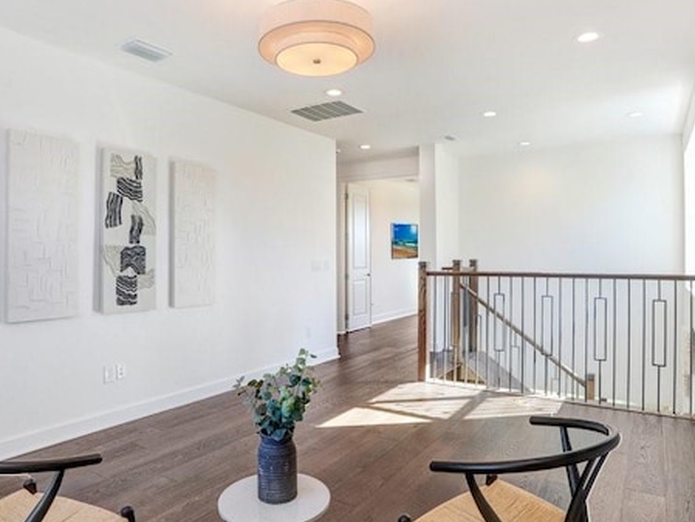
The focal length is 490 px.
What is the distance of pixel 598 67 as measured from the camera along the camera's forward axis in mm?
3769

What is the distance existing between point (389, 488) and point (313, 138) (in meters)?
4.14

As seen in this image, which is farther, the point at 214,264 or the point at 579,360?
the point at 579,360

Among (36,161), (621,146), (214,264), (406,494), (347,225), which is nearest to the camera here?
(406,494)

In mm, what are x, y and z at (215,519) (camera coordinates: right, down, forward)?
(-646, 1267, 2448)

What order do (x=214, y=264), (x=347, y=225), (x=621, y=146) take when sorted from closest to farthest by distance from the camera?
(x=214, y=264), (x=621, y=146), (x=347, y=225)

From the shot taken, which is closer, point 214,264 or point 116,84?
point 116,84

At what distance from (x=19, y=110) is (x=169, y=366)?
220 cm

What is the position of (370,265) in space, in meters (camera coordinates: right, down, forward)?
(0.41, 0.08, 8.78)

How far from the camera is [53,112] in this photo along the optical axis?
336 centimetres

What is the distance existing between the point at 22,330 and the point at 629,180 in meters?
6.70

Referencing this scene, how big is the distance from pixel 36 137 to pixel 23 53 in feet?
1.80

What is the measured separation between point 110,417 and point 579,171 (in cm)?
622

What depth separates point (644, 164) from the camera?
622 centimetres

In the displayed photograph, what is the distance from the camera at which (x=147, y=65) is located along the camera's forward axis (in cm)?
369

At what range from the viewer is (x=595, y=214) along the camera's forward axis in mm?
6592

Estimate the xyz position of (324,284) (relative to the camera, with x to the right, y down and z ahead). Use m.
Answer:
(-0.28, 0.28, 6.01)

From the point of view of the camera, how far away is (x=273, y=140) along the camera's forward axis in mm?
5227

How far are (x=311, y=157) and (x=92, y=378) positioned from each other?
3344 mm

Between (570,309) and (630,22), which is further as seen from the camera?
(570,309)

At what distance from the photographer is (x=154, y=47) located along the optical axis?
336cm

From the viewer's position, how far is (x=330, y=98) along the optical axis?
4526 millimetres

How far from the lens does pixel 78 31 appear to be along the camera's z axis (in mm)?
3126
